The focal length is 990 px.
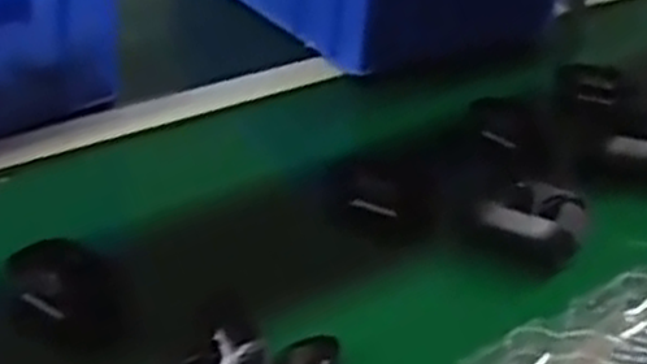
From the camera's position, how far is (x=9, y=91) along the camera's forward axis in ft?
2.62

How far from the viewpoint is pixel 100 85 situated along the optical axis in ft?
2.84

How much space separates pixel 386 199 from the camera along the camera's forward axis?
32.00 inches

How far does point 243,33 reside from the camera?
3.910 ft

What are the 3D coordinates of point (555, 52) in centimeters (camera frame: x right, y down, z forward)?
(25.6, -14.3, 110.2)

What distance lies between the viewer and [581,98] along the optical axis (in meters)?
1.01

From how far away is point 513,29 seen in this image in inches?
42.54

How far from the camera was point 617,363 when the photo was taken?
22.66 inches

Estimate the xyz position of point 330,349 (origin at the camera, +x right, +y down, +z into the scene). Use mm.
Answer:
(4, 103, 609)

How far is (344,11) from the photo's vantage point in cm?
96.5

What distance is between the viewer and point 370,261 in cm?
81.7

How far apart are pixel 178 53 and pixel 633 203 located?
0.57 m

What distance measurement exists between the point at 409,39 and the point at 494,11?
0.12 metres

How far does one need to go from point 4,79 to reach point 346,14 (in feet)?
1.10

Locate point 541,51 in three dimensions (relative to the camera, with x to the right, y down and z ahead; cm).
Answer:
(24.0, -14.4, 110.1)
